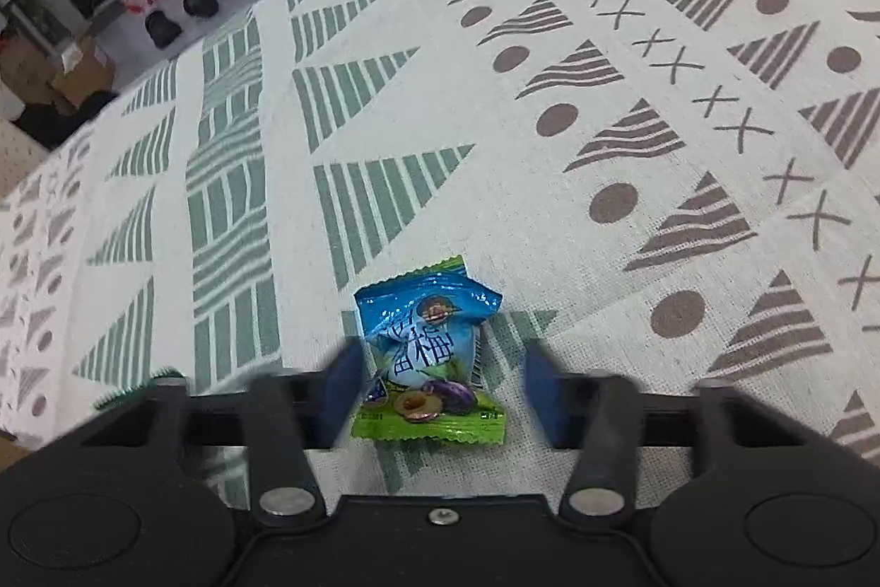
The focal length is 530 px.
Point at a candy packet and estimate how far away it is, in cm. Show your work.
Position in the image: (422, 320)
Endpoints: (428, 437), (432, 265)
Apparent size = sqrt((432 - 428)^2 + (437 - 265)^2) = 172 px
Physical size ≈ 5.3 cm
Depth = focal length * physical size / apparent size = 530 * 5.3 / 172 = 16.3 cm
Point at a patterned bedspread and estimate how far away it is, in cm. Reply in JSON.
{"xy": [681, 83], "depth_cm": 19.5}
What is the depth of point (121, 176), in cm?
33.8
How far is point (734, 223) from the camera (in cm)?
15.8
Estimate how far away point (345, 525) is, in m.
0.053
